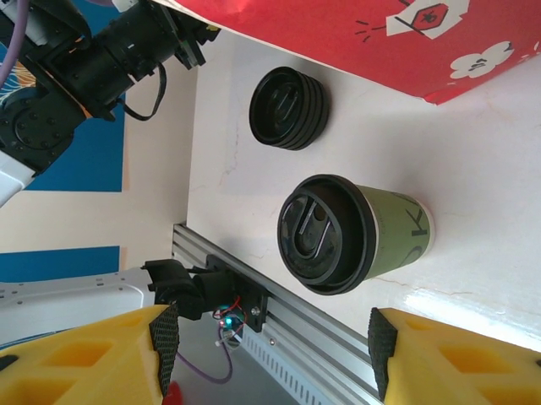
will need to grip the cup at (347,234), how wide is it
I need it in cm. Round it. Answer: 8 centimeters
In the real world, how long is the cup at (347,234)? I need it in cm. Round it. Answer: 12 centimeters
